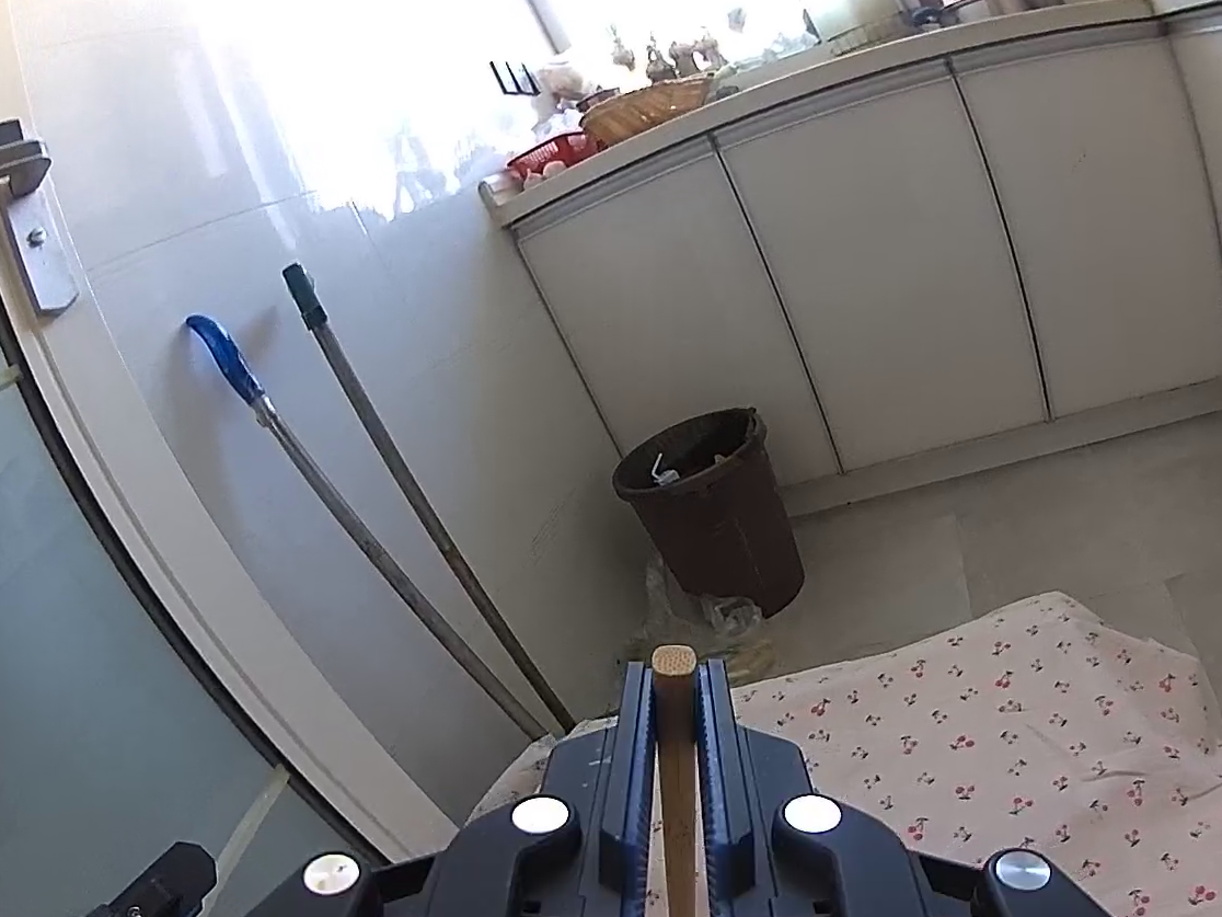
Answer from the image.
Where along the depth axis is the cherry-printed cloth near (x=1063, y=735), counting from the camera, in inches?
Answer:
Estimated at 15.8 inches.
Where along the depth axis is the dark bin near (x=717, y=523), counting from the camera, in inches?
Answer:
Estimated at 39.9 inches.
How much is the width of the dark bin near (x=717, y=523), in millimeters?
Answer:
roughly 214 millimeters
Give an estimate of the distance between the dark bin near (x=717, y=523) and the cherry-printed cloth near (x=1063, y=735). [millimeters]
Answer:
That's roughly 664 millimeters.
